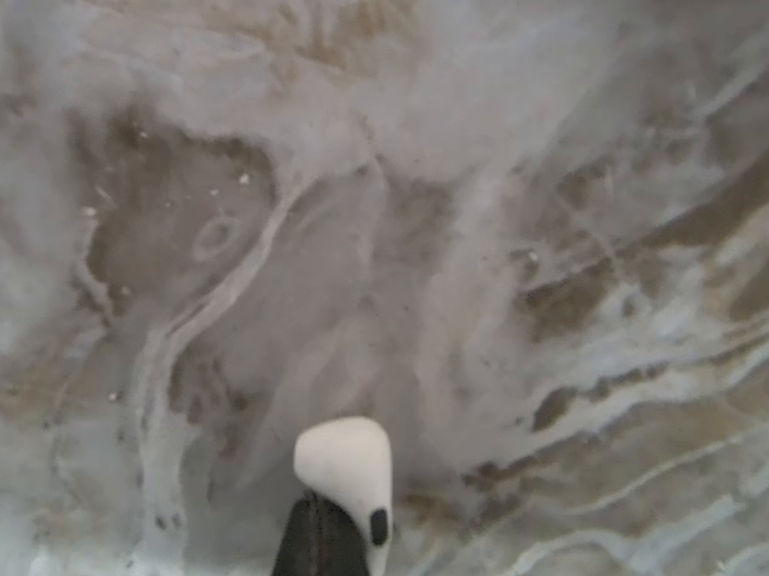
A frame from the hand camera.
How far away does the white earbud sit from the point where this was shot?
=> 9.4 centimeters
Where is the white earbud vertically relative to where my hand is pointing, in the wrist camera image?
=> 1.2 centimeters up
